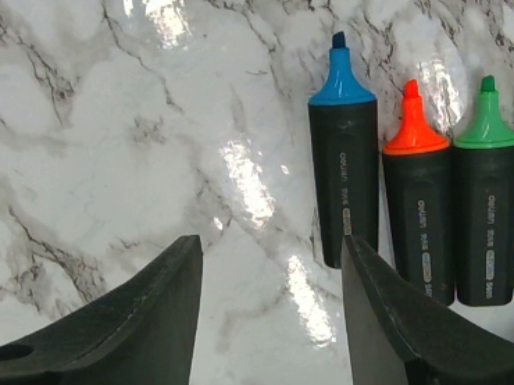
**By how much should the gripper move forward to bring its tips level with the blue cap at [342, 89]? (Unit: cm)**
8.1cm.

**How far is the green cap at [488, 132] from the end of the gripper fingers? (Unit: cm)**
10.9cm.

**The gripper needs to line up with the blue cap at [342, 89]; what side-to-side move does that take? (Unit: cm)**
2.6cm right.

**I need to center on the orange-tipped highlighter. Shift left or right?**
Right.

**What's the remaining forward stroke to the orange-tipped highlighter? (Unit: cm)**
6.3cm.

